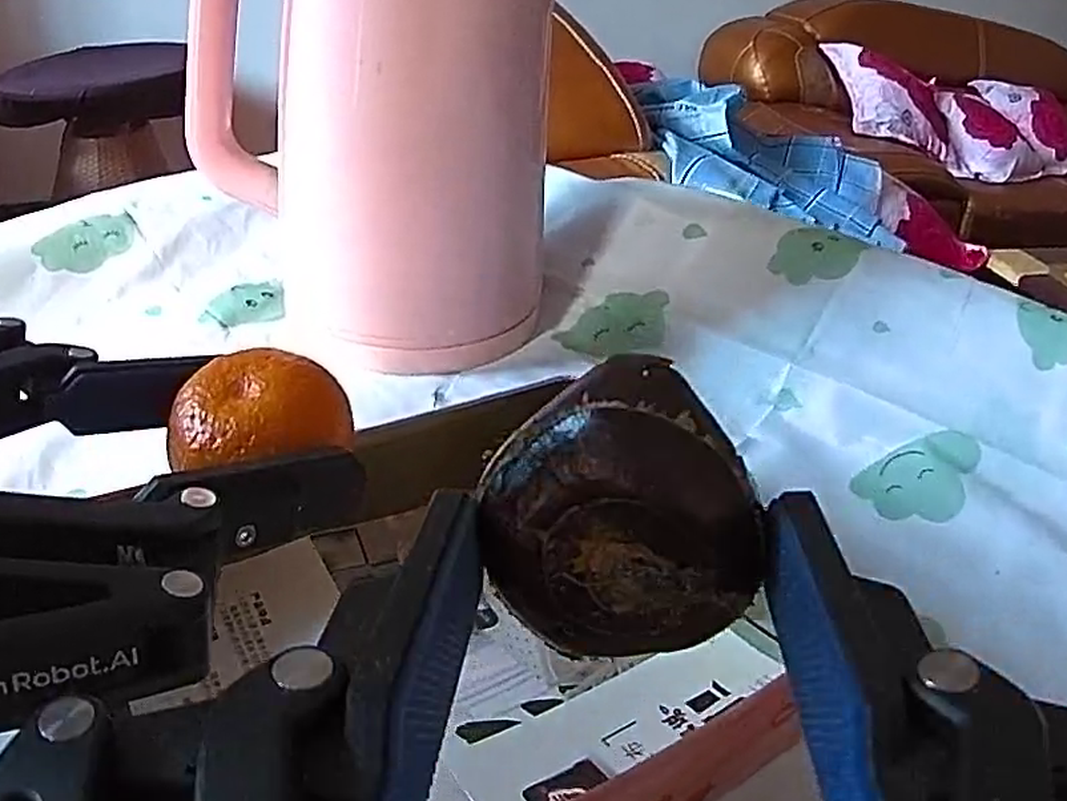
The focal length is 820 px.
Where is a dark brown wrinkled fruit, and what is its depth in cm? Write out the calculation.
Location: (619, 550)
Endpoints: (505, 601), (733, 449)
Apparent span = √((733 − 505)² + (601 − 449)²) = 274 px
Real span ≈ 3.9 cm
Distance from the camera = focal length × real span ÷ apparent span = 820 × 3.9 ÷ 274 = 11.7 cm
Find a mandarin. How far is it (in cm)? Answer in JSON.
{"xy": [258, 409], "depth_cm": 17.1}
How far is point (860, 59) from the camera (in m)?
2.433
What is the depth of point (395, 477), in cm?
27.7
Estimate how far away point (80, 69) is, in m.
1.667
